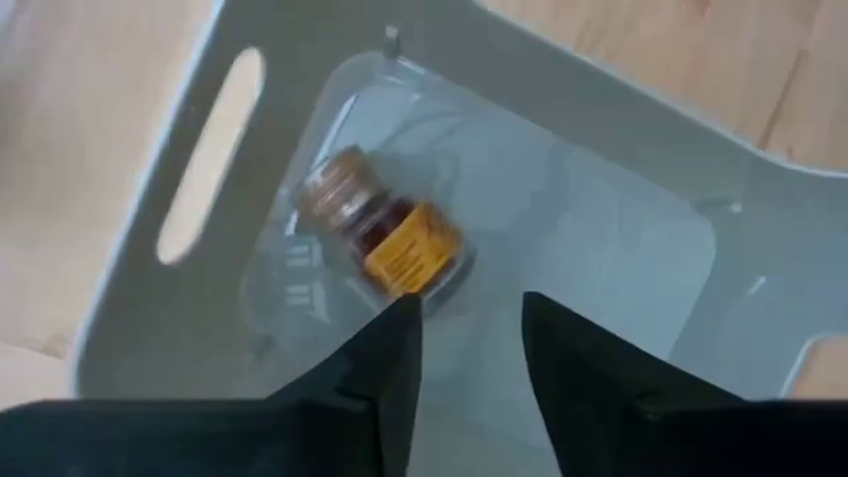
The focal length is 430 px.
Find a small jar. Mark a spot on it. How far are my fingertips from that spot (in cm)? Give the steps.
Where the fingertips would meet: at (467, 317), depth ~ 11.0 cm
Small jar: at (411, 251), depth ~ 13.9 cm
Forward = object depth - fingertip depth = 13.9 - 11.0 = 2.9 cm
Right of the fingertips ~ -1.5 cm
Down from the fingertips ~ -1.6 cm
Straight-line distance = sqrt(forward**2 + right**2 + down**2) = sqrt(2.9**2 + (-1.5)**2 + (-1.6)**2) = 3.6 cm
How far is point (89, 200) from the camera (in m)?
0.160
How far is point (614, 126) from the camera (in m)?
0.178
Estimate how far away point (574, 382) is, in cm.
7.5
